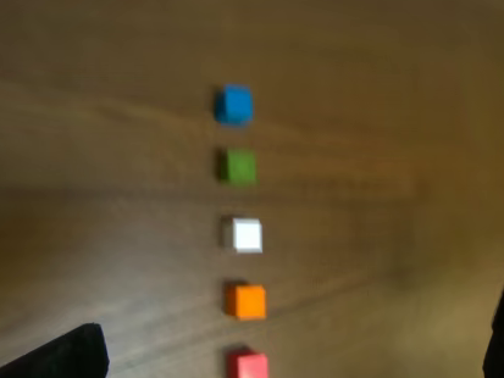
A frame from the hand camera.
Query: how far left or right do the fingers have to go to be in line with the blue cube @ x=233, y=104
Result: 7.2 centimetres left to line up with the blue cube @ x=233, y=104.
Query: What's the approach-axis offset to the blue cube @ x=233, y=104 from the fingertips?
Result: Estimated 29.5 centimetres.
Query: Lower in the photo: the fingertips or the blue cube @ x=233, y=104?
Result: The fingertips are lower in the photo.
